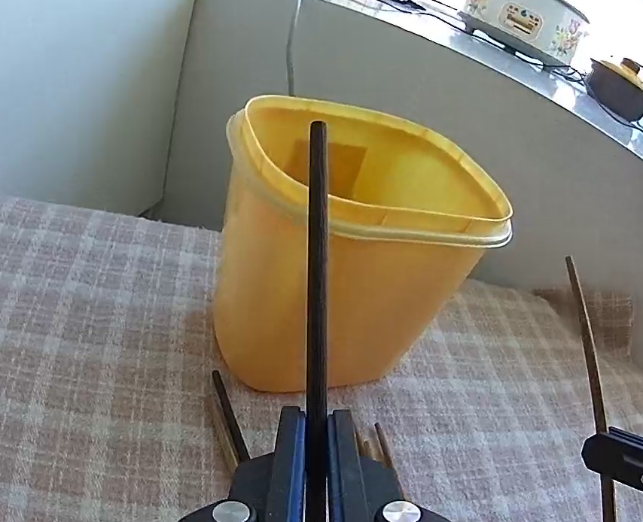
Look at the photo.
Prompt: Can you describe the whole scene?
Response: An open yellow plastic bin stands on a brownish-pink and white plaid cloth, with a gripper's dark stick-like fingers in front of it. Behind it are plain pale grey surfaces, and a bright ledge at the upper right holds a white appliance with a floral design, a dark pot and some black cables. Another thin dark stick held by a black part is at the right side.

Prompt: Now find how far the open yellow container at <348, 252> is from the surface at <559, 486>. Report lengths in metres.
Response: Approximately 0.235 metres.

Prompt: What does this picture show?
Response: A robot gripper with dark stick-like fingers is in front of an open yellow plastic bin on a plaid cloth.

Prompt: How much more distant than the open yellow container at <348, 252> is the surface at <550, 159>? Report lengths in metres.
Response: Something like 0.212 metres.

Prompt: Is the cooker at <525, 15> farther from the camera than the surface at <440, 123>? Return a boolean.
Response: true

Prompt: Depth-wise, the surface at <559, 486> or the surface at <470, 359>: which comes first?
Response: The surface at <559, 486>, by the look of it.

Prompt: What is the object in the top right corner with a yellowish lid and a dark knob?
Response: It is a dark cooking pot.

